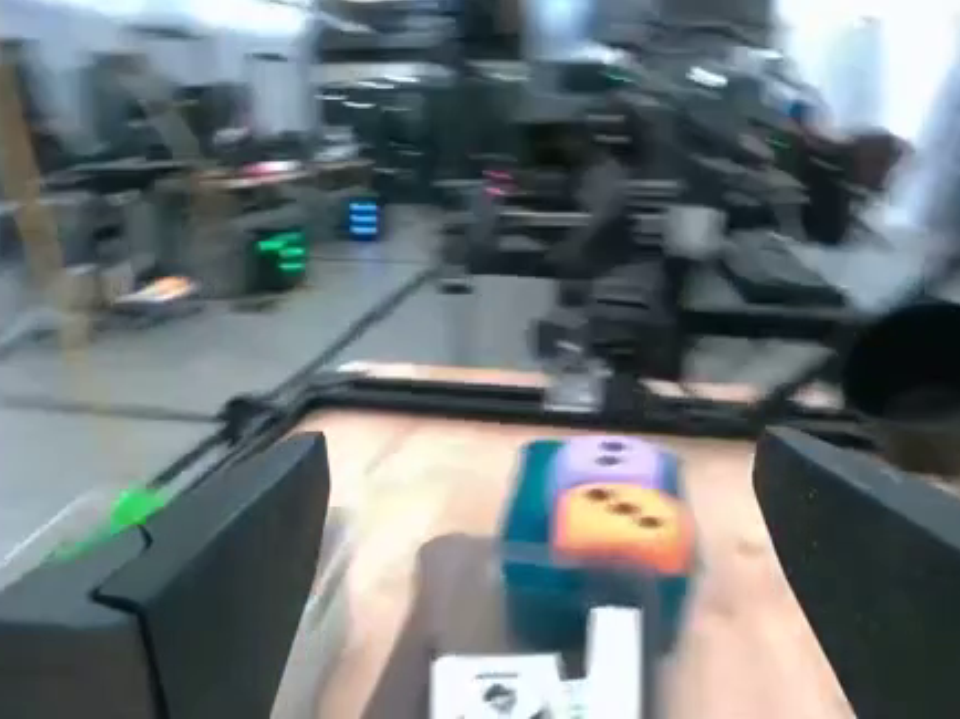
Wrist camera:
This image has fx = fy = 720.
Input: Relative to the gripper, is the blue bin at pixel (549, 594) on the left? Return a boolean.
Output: false
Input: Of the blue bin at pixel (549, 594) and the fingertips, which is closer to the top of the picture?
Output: The fingertips are closer to the top edge than the blue bin at pixel (549, 594).
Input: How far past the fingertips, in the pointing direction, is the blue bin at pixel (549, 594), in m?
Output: Looking down the gripper's axis, the fingertips are behind the blue bin at pixel (549, 594) by 0.258 meters.
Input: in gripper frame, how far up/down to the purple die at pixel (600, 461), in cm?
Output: For the arm to point straight at the purple die at pixel (600, 461), its up/down shift in the gripper's frame is 22.3 centimeters down.
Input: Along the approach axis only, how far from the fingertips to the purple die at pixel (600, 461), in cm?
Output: For the fingertips to be even with the purple die at pixel (600, 461), the arm must advance 37.8 centimeters.
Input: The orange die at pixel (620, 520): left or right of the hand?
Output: To grasp the orange die at pixel (620, 520), the jaws have to slide right.
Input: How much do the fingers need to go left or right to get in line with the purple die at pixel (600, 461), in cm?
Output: Relative to the jaws, the side-to-side position of the purple die at pixel (600, 461) is 8.6 centimeters right.
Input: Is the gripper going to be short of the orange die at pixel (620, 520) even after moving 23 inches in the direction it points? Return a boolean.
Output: false
